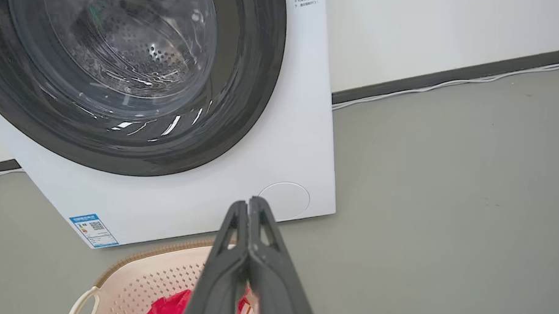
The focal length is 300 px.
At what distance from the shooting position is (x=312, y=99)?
0.50 meters

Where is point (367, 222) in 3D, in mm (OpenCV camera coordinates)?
(181, 138, 658)

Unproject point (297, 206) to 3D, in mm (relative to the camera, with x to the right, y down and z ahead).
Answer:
(37, 105, 642)

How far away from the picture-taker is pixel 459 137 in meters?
0.82

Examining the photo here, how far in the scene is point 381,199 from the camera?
0.70 m

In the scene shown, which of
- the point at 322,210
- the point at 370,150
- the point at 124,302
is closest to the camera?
the point at 124,302

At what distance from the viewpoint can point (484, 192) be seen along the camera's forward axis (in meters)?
0.67

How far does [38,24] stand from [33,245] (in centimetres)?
65.2

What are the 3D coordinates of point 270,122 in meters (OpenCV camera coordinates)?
(-0.016, -0.057, 0.514)

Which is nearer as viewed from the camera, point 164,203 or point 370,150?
point 164,203

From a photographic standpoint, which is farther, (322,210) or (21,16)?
(322,210)

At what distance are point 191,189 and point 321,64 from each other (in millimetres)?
337

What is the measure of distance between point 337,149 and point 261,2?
0.54 m

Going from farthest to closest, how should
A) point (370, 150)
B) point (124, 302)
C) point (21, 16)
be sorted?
1. point (370, 150)
2. point (124, 302)
3. point (21, 16)

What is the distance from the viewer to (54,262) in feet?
2.30

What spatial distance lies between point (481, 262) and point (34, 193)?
1257 mm

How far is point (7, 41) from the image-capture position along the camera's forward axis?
1.298 ft

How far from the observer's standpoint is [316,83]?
1.574 feet

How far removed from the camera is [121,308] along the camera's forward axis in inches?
19.46

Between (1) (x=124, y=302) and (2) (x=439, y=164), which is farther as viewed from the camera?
(2) (x=439, y=164)

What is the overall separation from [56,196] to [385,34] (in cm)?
91.4

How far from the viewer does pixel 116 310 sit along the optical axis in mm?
487

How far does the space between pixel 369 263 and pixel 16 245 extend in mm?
930
